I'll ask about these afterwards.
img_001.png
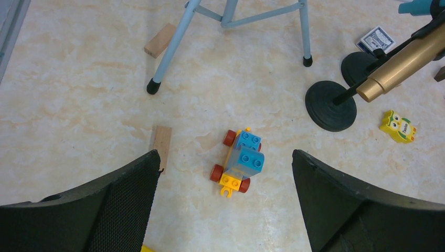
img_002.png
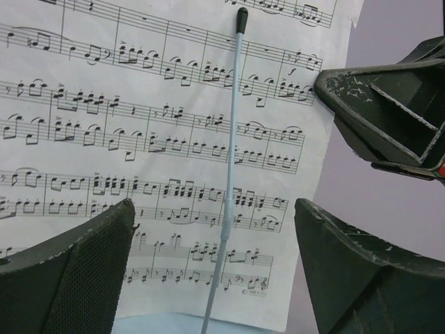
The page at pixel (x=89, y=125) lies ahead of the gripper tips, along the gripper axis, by 1.3 inches.
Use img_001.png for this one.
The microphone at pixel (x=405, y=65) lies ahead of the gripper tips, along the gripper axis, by 5.9 inches.
